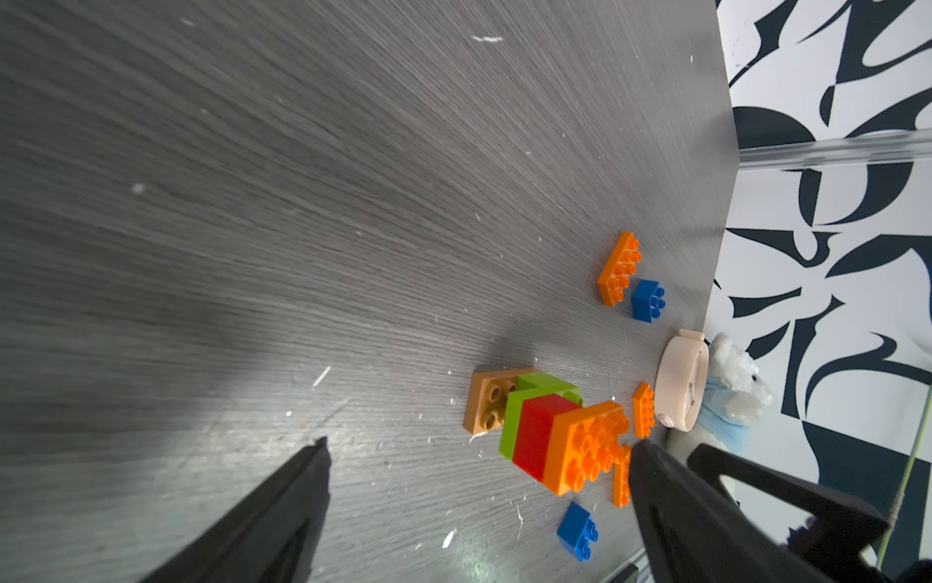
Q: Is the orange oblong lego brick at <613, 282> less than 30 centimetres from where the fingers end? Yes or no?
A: Yes.
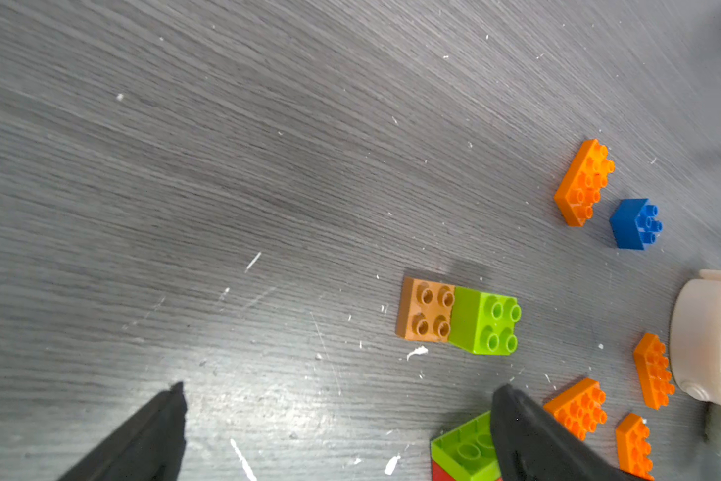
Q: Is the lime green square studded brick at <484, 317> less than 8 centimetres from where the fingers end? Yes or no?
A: No.
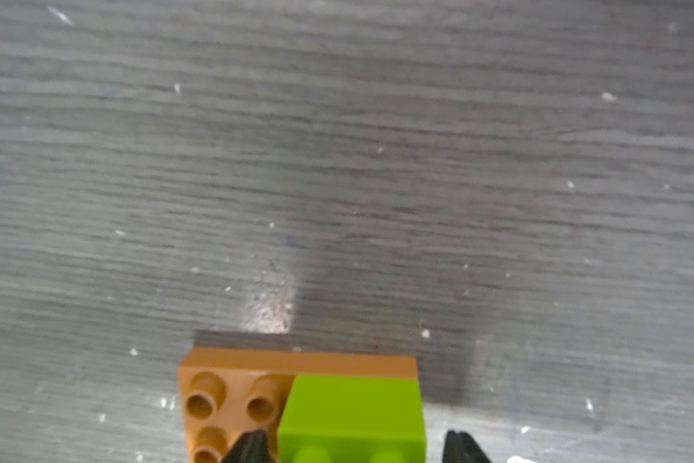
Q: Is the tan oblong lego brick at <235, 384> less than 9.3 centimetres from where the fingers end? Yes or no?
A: Yes.
